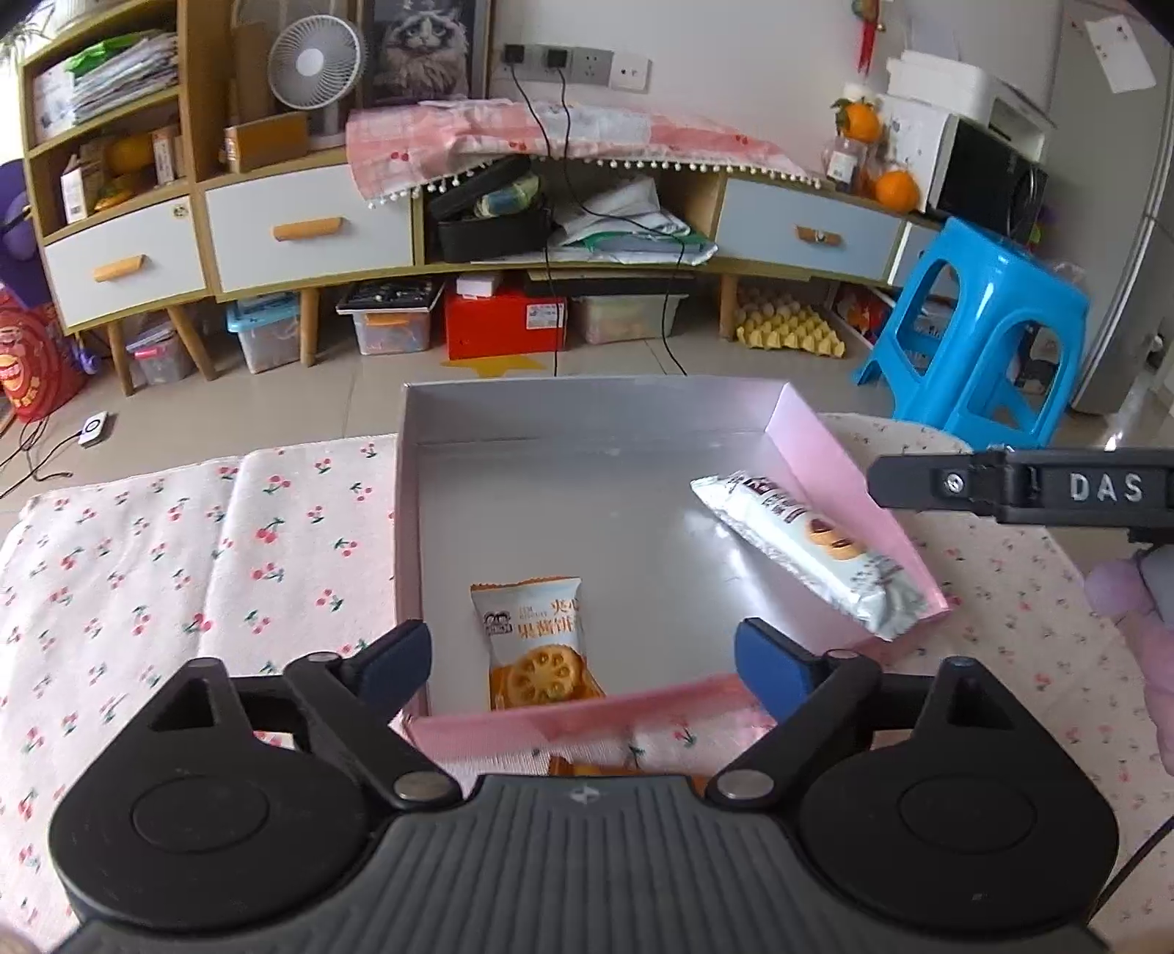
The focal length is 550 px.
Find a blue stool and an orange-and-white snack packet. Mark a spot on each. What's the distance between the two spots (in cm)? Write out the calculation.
Blue stool: pixel (1004, 293), depth ≈ 64.5 cm
Orange-and-white snack packet: pixel (532, 617), depth ≈ 22.6 cm
Gap across the image ≈ 81.0 cm
Depth gap = 64.5 − 22.6 = 41.9 cm
Total distance = √(gap across the image² + depth gap²) = √(81.0² + 41.9²) = 91.2 cm
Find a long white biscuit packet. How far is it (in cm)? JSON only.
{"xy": [866, 584], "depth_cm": 21.8}
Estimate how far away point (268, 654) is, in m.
0.212
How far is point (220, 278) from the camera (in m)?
0.736
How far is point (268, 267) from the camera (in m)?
0.754
